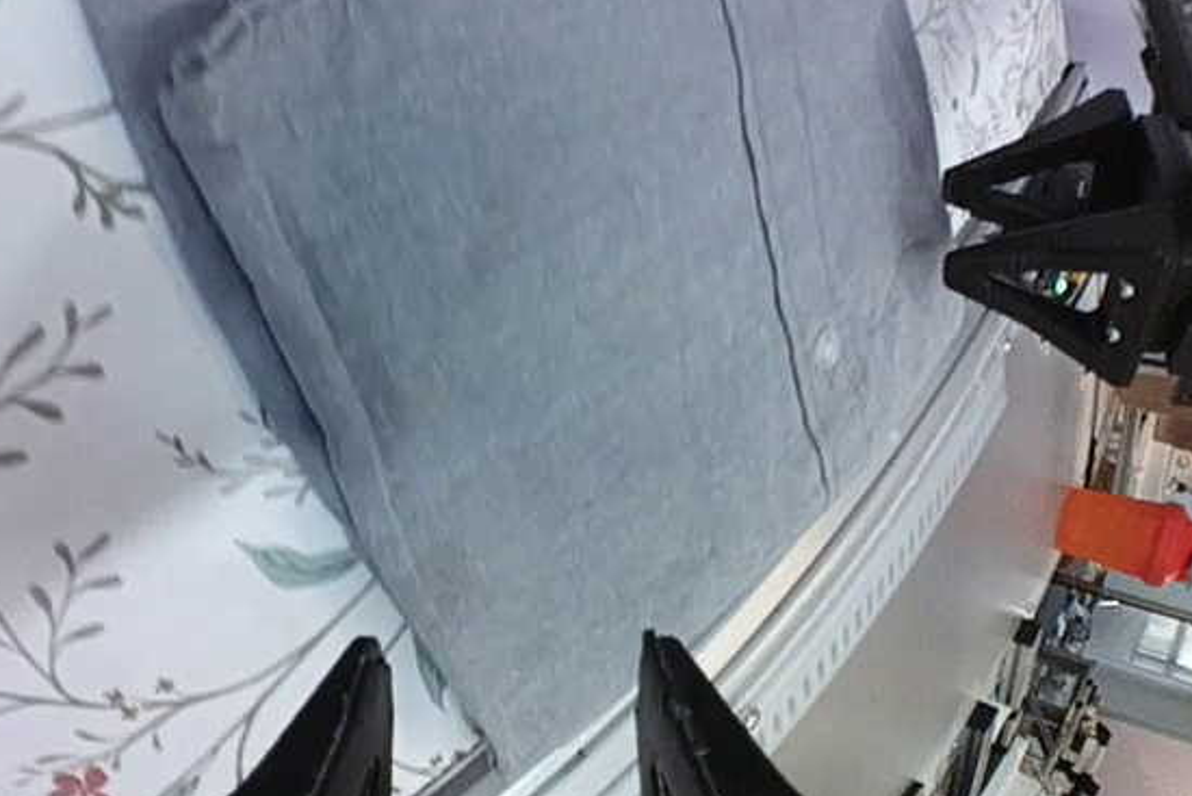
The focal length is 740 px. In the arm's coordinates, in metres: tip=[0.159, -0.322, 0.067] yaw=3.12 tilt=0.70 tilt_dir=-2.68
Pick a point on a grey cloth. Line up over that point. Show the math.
Grey cloth: pixel (566, 172)
Where the gripper would land: (345, 524)
Error right in the picture ≈ 0.048 m
Error up in the picture ≈ 0.068 m
Picture right, in the arm's axes = (cos(yaw), sin(yaw)) = (cos(3.12), sin(3.12)) = (-1.000, 0.022)
Picture up, in the arm's axes = (-sin(yaw), cos(yaw)) = (-0.022, -1.000)
Move = error right * picture right + error up * picture up = 0.048 * (-1.000, 0.022) + 0.068 * (-0.022, -1.000) = (-0.049, -0.067) m
Goal = tip + move = (0.159, -0.322) + (-0.049, -0.067) = (0.110, -0.389) m
Distance to move = sqrt((-0.049)^2 + (-0.067)^2) = 0.083 m
Lined up already (within 0.02 m)? 0.083 >= 0.02, so no
